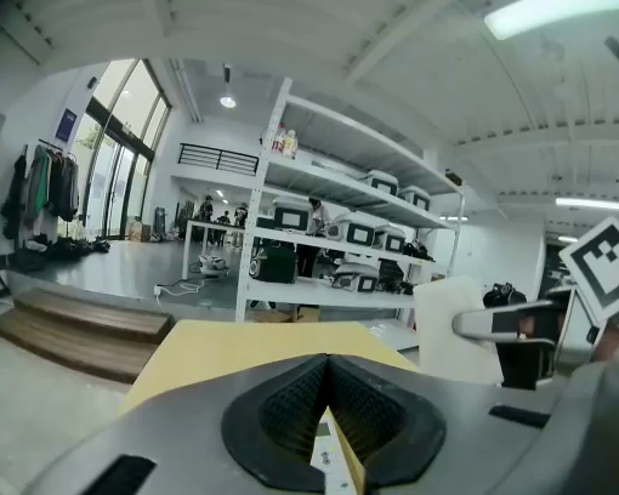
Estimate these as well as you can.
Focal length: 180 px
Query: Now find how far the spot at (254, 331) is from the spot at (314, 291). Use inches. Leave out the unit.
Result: 32.7
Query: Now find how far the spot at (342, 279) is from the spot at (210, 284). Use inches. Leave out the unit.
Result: 63.8
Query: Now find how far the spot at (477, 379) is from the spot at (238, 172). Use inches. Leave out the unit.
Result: 292.7
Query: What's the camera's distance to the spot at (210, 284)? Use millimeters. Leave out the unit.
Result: 2084
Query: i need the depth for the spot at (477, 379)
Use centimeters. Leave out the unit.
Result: 10.3
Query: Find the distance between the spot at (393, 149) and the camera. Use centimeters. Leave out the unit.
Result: 125.0
